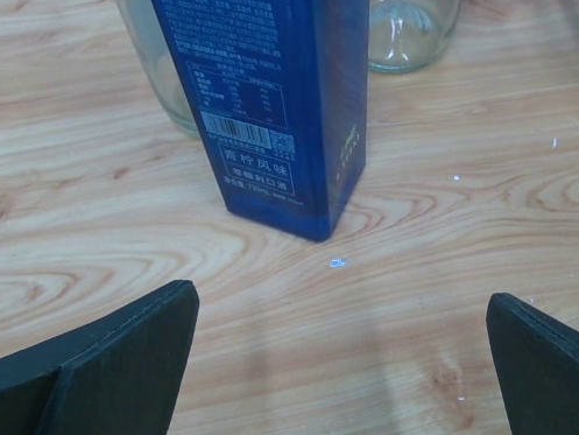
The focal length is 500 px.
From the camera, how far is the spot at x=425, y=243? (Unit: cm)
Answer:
about 24.8 cm
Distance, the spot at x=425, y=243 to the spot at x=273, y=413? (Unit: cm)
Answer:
about 10.9 cm
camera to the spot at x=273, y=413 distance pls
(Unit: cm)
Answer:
about 21.0 cm
